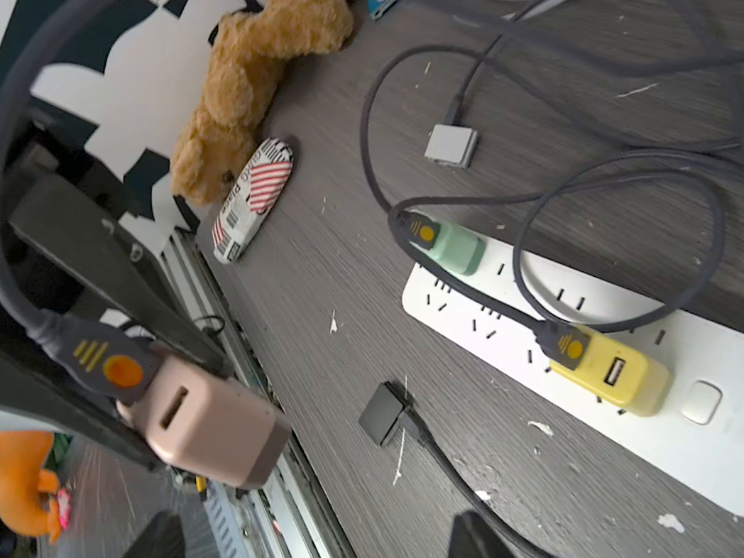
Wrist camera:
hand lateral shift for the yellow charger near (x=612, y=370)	132 mm right
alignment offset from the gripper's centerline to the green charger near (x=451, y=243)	79 mm right; 39 mm down
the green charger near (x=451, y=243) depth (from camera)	305 mm
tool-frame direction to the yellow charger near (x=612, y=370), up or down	down
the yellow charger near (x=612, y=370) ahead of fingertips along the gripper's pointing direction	115 mm
